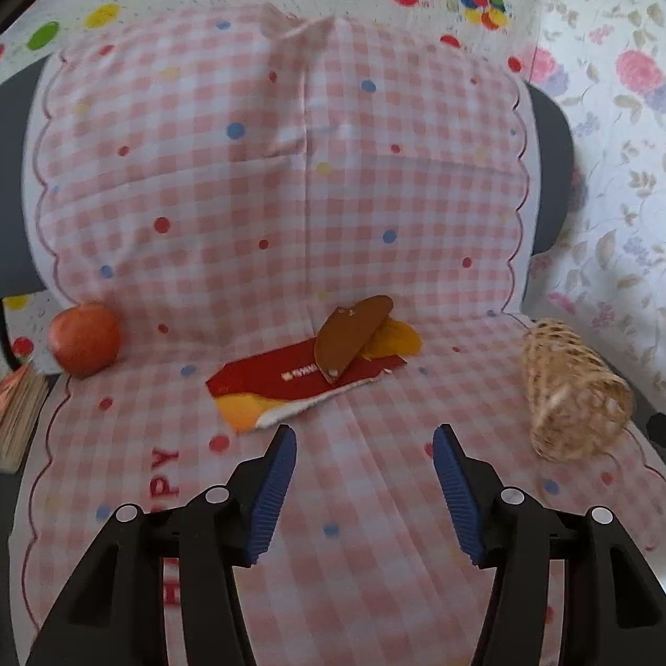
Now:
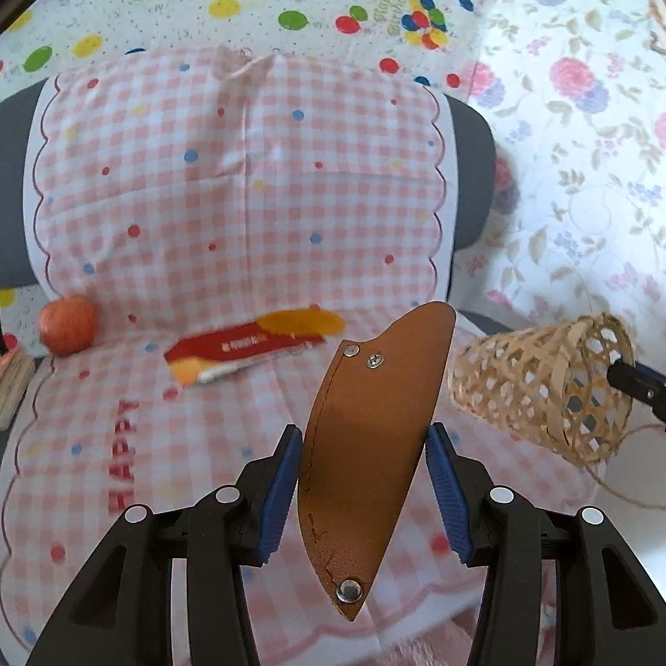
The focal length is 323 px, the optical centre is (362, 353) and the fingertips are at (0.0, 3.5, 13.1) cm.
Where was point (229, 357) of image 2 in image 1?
[293, 392]
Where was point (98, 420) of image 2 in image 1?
[127, 472]
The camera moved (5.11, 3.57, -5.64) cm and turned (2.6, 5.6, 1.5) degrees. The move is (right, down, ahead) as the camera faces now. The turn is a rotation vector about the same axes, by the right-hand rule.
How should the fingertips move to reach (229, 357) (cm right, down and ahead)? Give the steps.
In image 1: (293, 392)
Lens distortion: small
Corrected for the turn = (293, 392) rotated by (-2.6, -5.6, -1.5) degrees = (260, 410)
Parallax in y = 410 - 357 = 53 px
Pixels from centre = 410 - 353 = 57 px
Depth = (focal length * move down - pixels from centre * move ahead) / parallax = (323 * 3.57 - 57 * (-5.64)) / 53 = (1153.11 - (-321.48)) / 53 = 1474.59 / 53 = 27.8 cm
Right of the camera: about -12.2 cm
Down from the camera: about 0.4 cm
Offset = (right, down, depth) - fingertips = (-12.2, 0.4, 27.8) - (0.0, 3.5, 13.1) = (-12.2, -3.1, 14.7) cm
Would closing now pinch that exact spot? no
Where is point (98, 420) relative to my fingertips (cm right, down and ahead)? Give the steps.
In image 1: (127, 472)
Lens distortion: too large to triangulate
Depth by eye: about 20.1 cm
Right of the camera: about -22.4 cm
Down from the camera: about 5.7 cm
Offset = (right, down, depth) - fingertips = (-22.4, 5.7, 20.1) - (0.0, 3.5, 13.1) = (-22.4, 2.2, 7.0) cm
Would closing now pinch that exact spot? no
